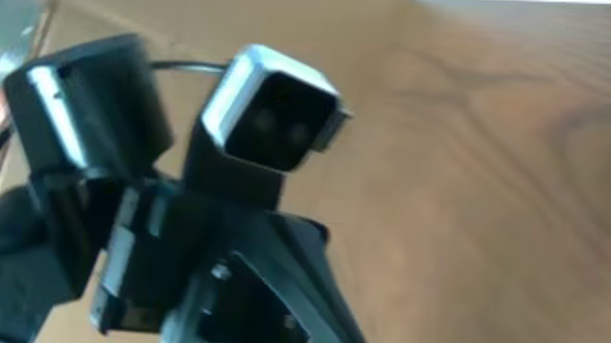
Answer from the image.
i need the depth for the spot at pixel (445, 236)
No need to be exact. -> 55 cm
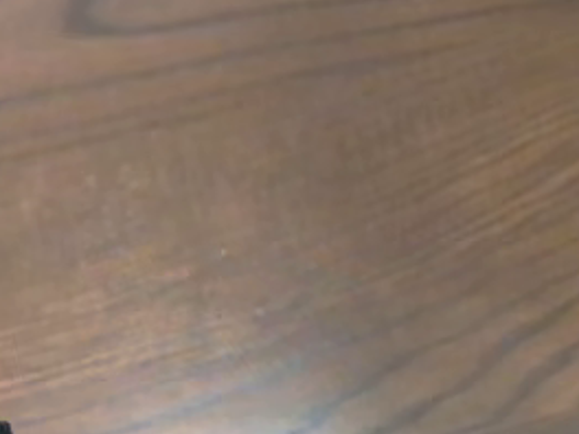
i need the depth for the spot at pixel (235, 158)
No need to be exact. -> 37 cm
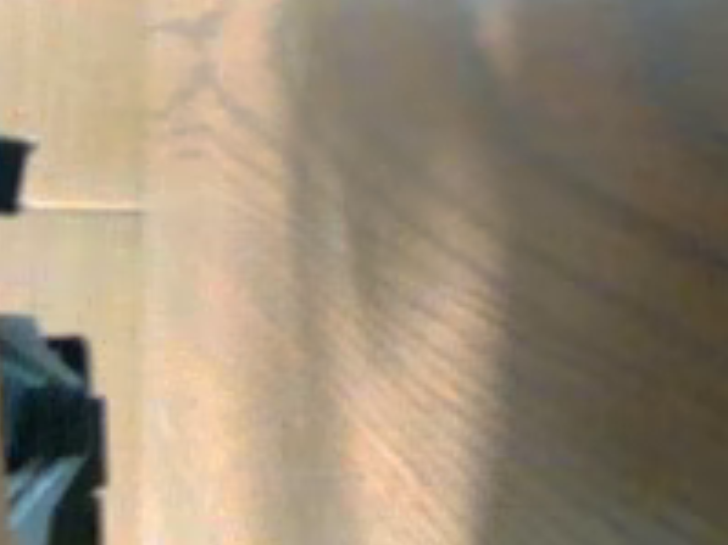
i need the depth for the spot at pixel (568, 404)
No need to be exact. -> 21 cm
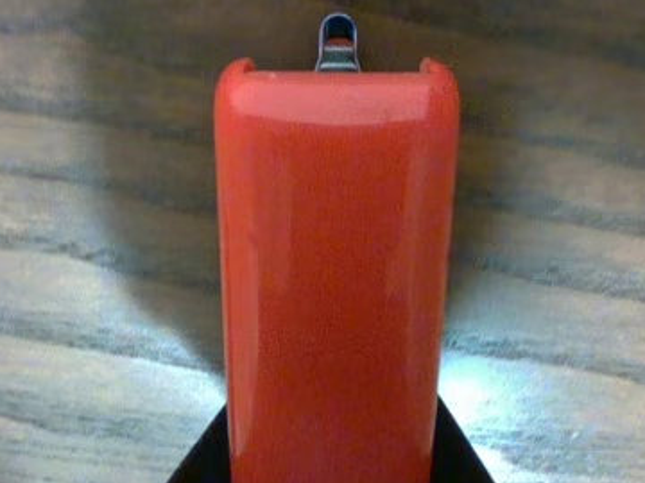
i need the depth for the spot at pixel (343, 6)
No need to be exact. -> 7 cm
